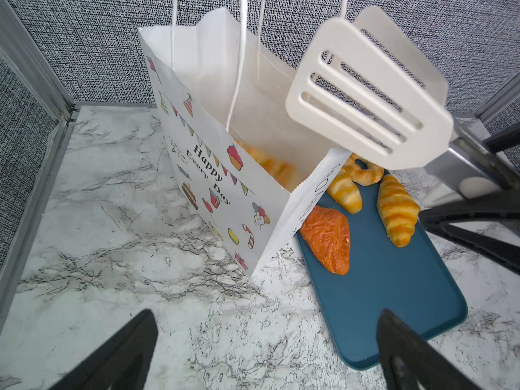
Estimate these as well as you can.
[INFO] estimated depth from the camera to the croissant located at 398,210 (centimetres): 43.8
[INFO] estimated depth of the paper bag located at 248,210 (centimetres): 22.2
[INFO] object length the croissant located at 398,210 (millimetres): 134
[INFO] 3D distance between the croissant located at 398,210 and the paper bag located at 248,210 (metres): 0.352
